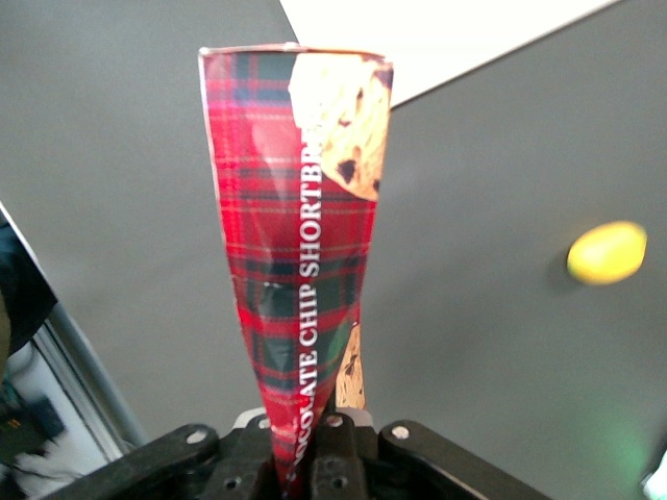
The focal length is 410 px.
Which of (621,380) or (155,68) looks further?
(621,380)

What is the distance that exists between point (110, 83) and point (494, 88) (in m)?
0.43

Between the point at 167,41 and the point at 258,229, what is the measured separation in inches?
17.85

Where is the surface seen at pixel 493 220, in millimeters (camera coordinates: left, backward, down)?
(-184, -474, -41)

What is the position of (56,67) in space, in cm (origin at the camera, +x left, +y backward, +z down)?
(31.1, -44.7, -20.9)

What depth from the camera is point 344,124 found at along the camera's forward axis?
83 mm

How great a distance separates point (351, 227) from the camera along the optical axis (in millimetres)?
93

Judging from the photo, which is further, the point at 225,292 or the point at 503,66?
the point at 225,292

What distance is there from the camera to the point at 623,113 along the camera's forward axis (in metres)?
0.45

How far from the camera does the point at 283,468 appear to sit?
103 millimetres

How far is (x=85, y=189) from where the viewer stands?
1.553 ft

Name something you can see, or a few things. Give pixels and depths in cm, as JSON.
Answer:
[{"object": "red cookie box", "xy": [302, 250], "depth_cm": 8.8}, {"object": "tray", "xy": [438, 36], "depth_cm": 43.2}]

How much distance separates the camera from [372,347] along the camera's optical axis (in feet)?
1.67

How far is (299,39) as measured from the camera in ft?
1.43

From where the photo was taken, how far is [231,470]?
3.50 inches

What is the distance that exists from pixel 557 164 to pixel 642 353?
0.27 meters

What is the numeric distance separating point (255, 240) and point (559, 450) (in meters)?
0.61

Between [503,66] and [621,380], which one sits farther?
[621,380]
